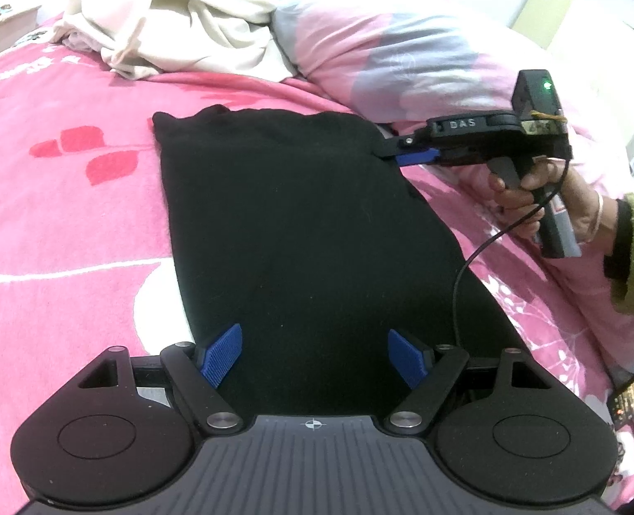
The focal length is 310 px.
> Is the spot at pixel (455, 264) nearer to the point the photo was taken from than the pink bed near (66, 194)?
No
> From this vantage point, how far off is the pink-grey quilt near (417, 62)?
34.7 centimeters
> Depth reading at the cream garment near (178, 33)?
36.3 centimeters
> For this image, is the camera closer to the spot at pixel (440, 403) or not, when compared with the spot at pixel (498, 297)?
Yes
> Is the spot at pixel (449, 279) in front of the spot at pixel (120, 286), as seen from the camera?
No
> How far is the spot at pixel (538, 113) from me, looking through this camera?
20.2 centimeters
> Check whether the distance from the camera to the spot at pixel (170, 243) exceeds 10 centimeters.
Yes
